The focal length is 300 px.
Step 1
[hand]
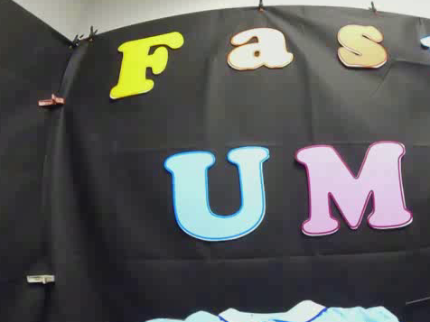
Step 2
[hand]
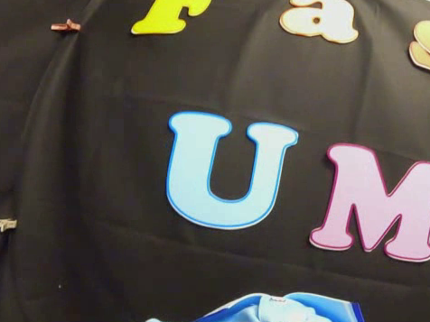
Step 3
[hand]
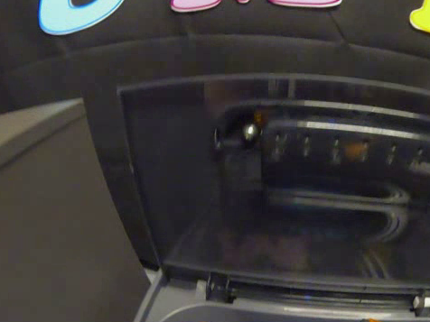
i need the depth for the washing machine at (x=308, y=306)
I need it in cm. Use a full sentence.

The picture puts the washing machine at (x=308, y=306) at a depth of 25.7 centimeters.

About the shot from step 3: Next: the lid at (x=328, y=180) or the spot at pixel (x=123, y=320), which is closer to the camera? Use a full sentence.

Weighing the lid at (x=328, y=180) against the spot at pixel (x=123, y=320) for camera distance, the nearer is the lid at (x=328, y=180).

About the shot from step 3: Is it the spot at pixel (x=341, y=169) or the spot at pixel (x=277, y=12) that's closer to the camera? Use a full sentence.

Of the spot at pixel (x=277, y=12) and the spot at pixel (x=341, y=169), the one nearer the lens is the spot at pixel (x=341, y=169).

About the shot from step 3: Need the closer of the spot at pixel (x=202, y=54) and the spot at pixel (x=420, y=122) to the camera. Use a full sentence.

Between the spot at pixel (x=202, y=54) and the spot at pixel (x=420, y=122), the one more in the foreground is the spot at pixel (x=420, y=122).

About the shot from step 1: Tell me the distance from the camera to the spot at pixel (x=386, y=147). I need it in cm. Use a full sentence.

In camera coordinates, the spot at pixel (x=386, y=147) has a depth of 83.5 centimeters.

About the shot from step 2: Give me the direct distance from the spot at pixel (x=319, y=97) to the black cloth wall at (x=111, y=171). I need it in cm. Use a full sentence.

The distance separating the spot at pixel (x=319, y=97) and the black cloth wall at (x=111, y=171) is roughly 61.0 centimeters.

